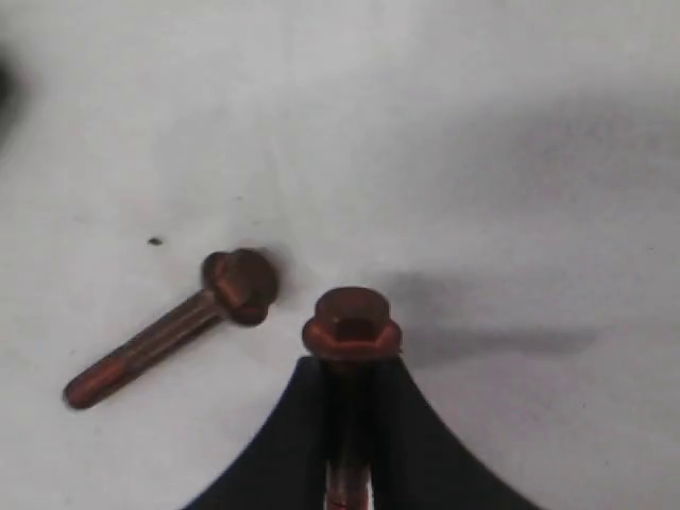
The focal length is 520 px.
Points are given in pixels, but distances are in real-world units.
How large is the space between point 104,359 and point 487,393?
0.10m

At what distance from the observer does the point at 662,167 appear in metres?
0.12

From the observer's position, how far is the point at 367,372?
0.305 feet

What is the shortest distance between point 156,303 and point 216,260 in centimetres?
3.3

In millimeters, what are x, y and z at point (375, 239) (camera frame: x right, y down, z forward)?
(8, 2, 135)

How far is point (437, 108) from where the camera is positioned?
12.5 centimetres

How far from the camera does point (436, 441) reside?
0.08 m

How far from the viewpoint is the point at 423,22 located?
12.1 cm

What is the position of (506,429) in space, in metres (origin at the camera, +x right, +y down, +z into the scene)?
(0.044, 0.054, 0.143)

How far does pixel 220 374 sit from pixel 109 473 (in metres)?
0.05

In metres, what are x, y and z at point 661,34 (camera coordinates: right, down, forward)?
(0.070, -0.044, 0.115)

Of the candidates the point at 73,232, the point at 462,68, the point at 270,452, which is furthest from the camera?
the point at 73,232

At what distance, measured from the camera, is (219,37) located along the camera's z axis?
0.418ft

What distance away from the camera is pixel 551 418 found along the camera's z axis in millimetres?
141

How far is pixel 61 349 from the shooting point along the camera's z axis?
15.5 centimetres

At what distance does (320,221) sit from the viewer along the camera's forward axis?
136mm

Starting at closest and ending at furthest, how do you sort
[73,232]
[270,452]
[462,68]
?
[270,452]
[462,68]
[73,232]

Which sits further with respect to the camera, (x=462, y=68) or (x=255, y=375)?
(x=255, y=375)

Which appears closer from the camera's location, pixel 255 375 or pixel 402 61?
pixel 402 61

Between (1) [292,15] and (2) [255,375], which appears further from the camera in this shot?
(2) [255,375]

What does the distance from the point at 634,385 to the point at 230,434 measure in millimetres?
112

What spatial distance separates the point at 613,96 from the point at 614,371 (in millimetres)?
69

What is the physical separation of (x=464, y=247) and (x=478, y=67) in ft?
0.14
